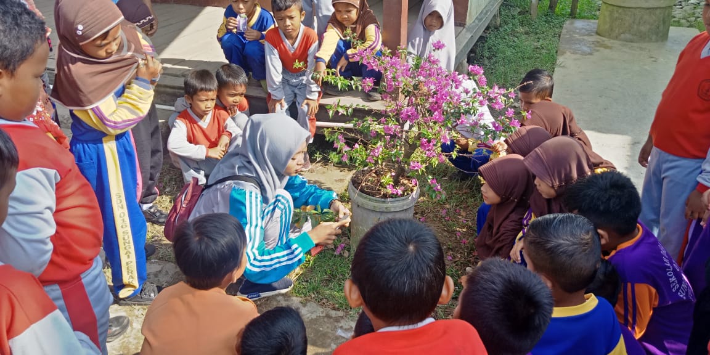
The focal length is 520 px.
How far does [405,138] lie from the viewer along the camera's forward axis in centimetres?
325

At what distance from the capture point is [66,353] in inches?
55.4

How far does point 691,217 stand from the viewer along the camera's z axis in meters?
2.83

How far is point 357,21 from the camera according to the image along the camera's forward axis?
4352mm

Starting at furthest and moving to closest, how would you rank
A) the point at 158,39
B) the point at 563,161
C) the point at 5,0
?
the point at 158,39, the point at 563,161, the point at 5,0

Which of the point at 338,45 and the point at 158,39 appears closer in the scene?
the point at 338,45

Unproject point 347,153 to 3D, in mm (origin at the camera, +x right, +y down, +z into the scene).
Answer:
(-47, -147, 3148)

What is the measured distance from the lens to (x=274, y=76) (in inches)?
170

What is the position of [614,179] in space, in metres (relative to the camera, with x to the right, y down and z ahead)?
(1.21, 0.01, 2.43)

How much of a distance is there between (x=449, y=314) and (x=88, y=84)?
7.63 feet

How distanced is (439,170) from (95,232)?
9.97ft

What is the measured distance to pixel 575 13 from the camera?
28.4 ft

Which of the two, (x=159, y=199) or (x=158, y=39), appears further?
(x=158, y=39)

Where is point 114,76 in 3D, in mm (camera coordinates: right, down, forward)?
(-1279, -539, 2766)

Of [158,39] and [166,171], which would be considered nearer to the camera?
[166,171]

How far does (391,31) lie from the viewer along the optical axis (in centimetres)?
435

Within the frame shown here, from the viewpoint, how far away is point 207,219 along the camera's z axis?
2.10 meters

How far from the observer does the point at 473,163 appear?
3980 mm

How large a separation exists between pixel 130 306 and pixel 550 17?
8.10 m

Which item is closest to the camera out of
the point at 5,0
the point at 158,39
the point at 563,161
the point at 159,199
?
the point at 5,0

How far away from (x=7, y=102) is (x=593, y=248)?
7.11ft

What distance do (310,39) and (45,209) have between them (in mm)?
2920

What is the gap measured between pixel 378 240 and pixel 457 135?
189 cm
